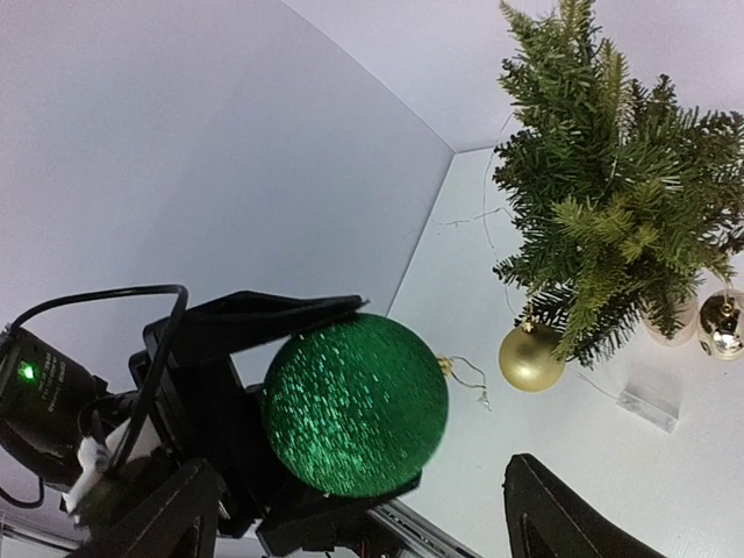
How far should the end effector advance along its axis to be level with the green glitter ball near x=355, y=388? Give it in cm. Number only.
4.4

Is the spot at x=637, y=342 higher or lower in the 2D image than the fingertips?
higher

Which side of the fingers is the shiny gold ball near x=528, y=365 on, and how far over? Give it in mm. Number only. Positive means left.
-130

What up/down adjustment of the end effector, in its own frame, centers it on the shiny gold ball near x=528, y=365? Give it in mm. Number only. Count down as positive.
99

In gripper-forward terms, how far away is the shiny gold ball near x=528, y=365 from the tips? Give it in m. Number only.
0.166

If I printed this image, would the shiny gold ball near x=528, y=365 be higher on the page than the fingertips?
yes

